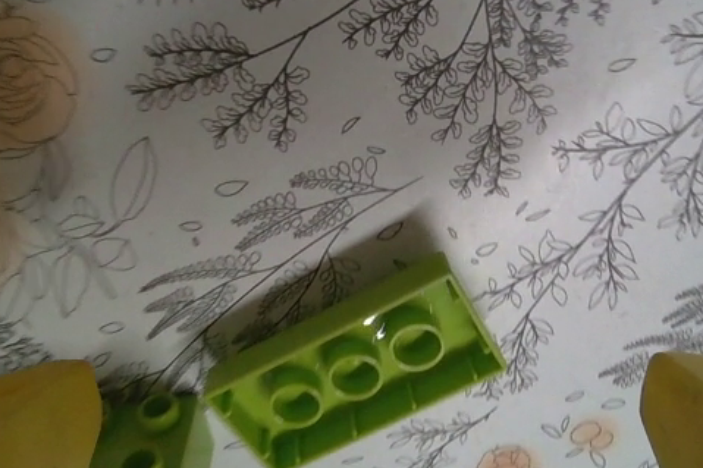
<question>From the fingertips, how far forward (along the gripper axis) is the studded green lego at (351, 370)?</question>
<answer>3.3 centimeters</answer>
<question>How big is the sideways gap from the hand to the studded green lego at (351, 370), and which way?</question>
<answer>0.4 centimeters to the left</answer>
